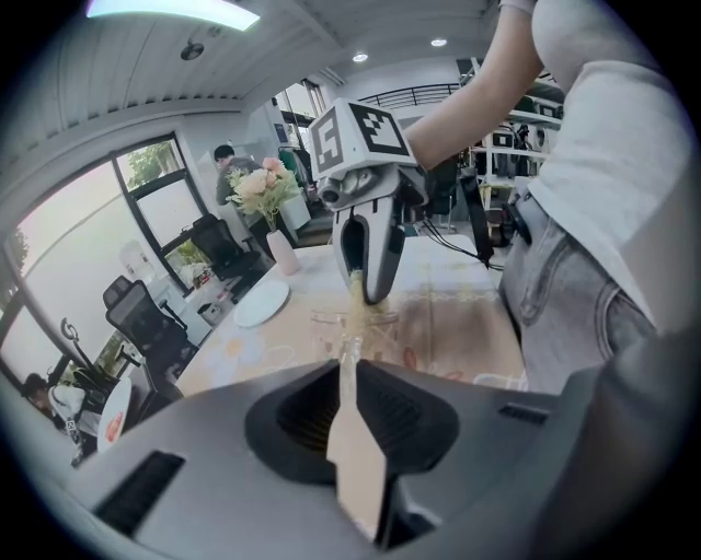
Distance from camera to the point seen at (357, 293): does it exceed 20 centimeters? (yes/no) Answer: No.
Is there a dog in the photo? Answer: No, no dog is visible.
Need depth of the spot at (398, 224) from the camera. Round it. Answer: 15 centimeters.
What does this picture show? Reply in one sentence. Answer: A fisheye view of a bright indoor room shows a person in a white top using a hand-held gripper over a table, with another gripper in the foreground holding a flat, pale tool.
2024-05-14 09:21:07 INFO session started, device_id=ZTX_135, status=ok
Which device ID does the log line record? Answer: The device ID recorded is ZTX_135.
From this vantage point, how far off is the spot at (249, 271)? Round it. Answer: 200 centimeters.
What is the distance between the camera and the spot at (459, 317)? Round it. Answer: 22 centimeters.
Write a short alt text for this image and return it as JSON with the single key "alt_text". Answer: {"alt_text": "Wide-angle view of two grippers working over a table in a bright room with large windows"}
